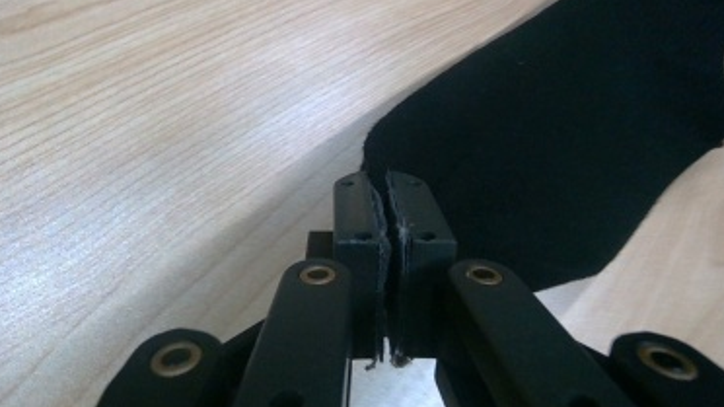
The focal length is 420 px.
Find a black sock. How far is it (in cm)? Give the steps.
Location: (549, 135)
Opposite edges: (527, 23), (651, 204)
Span in the image = sqrt((651 - 527)**2 + (204 - 23)**2) = 219 px
Actual span ~ 9.3 cm
Distance = focal length * actual span / span in the image = 420 * 9.3 / 219 = 17.8 cm
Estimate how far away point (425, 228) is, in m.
0.082
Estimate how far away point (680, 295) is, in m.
0.158
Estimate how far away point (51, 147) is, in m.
0.127
